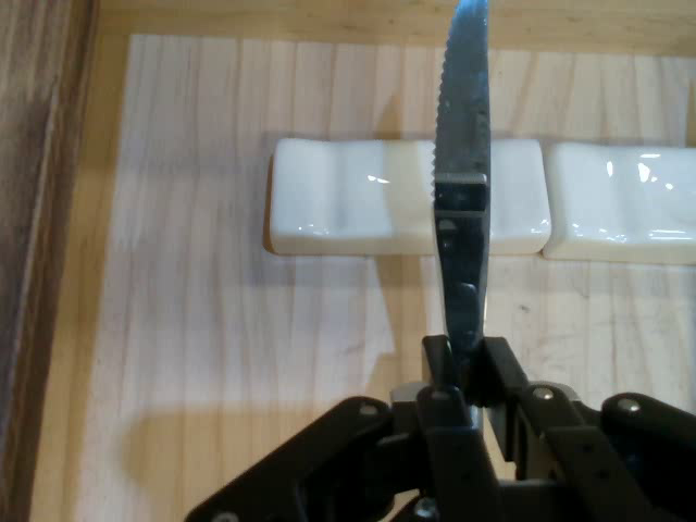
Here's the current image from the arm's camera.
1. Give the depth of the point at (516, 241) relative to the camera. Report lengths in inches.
9.8 inches
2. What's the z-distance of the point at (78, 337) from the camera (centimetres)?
25.0 centimetres
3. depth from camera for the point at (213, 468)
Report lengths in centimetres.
24.0 centimetres
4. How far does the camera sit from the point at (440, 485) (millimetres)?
100 millimetres
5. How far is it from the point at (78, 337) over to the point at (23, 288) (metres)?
0.109 metres
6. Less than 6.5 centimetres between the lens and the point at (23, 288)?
No
